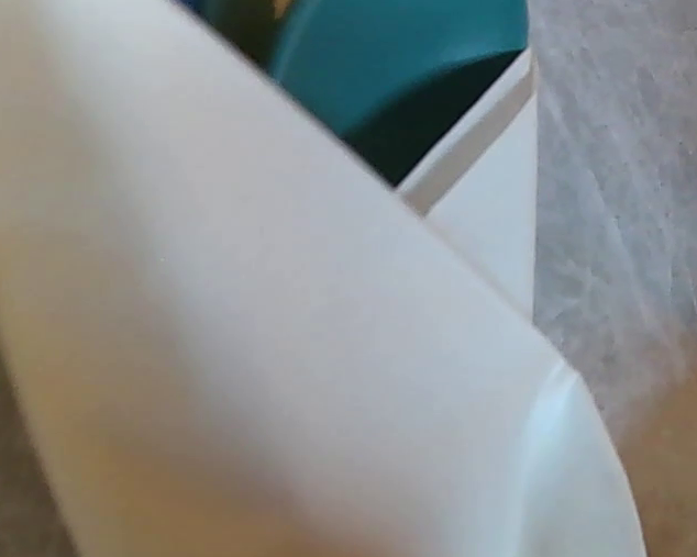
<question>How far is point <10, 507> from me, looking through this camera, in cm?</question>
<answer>7.1</answer>
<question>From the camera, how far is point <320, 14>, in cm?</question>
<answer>7.1</answer>
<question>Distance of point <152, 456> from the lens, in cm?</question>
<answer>6.2</answer>
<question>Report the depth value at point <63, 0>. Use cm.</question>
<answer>5.5</answer>
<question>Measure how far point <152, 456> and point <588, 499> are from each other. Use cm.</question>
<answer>5.6</answer>
